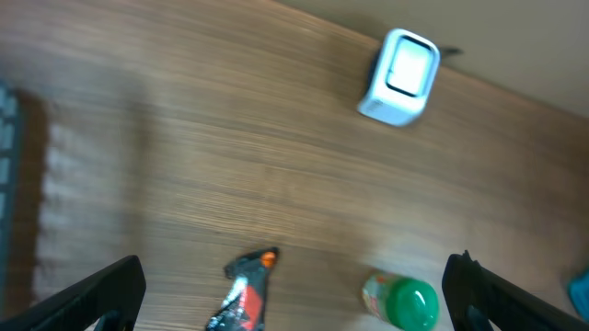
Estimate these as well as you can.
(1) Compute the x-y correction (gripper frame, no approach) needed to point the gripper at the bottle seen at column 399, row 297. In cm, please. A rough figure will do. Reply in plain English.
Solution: Aligning the claw with the bottle seen at column 399, row 297 in the gripper frame takes 13 centimeters right and 23 centimeters down.
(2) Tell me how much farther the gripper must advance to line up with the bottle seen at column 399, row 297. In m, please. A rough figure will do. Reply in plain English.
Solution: For the fingertips to be even with the bottle seen at column 399, row 297, the arm must advance 0.19 meters.
